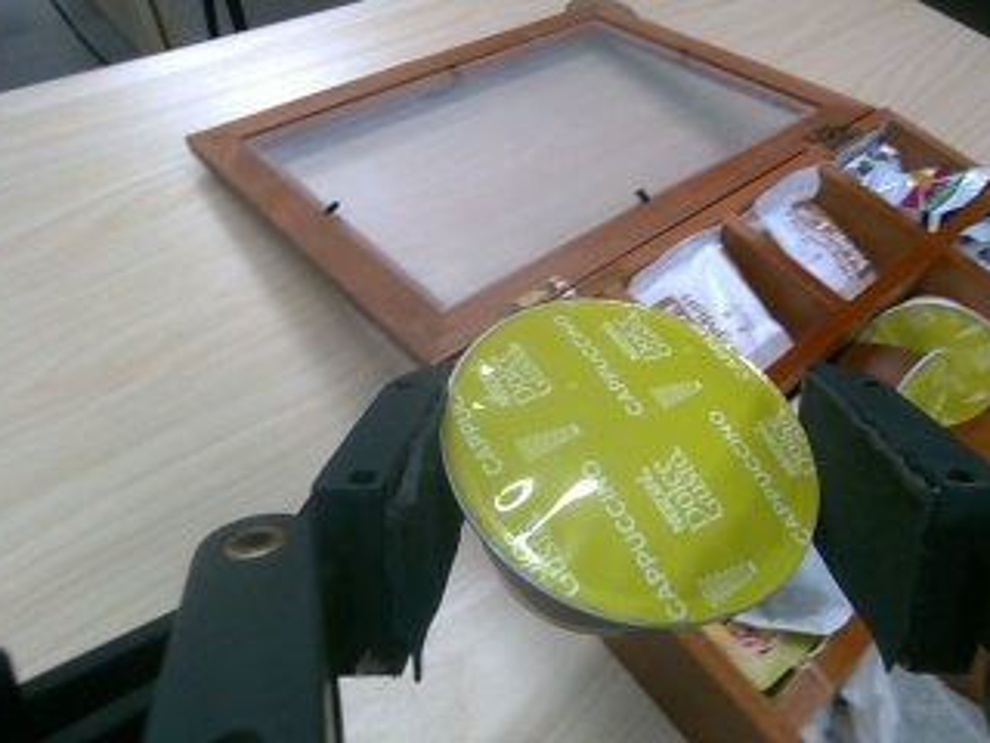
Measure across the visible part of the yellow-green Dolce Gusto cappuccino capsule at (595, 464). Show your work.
Actual span ≈ 5.0 cm
Endpoints: (447, 464), (812, 464)
Span in pixels = 812 - 447 = 365 px
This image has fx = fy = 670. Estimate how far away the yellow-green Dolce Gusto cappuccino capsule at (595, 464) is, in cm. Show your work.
Depth = focal length · actual span / span in pixels = 670 · 5.0 / 365 = 9.2 cm
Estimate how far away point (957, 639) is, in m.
0.073
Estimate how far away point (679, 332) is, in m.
0.109
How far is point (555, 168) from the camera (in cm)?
33.7
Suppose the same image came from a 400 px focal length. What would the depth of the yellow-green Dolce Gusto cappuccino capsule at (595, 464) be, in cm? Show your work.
Depth = focal length · actual span / span in pixels = 400 · 5.0 / 365 = 5.5 cm
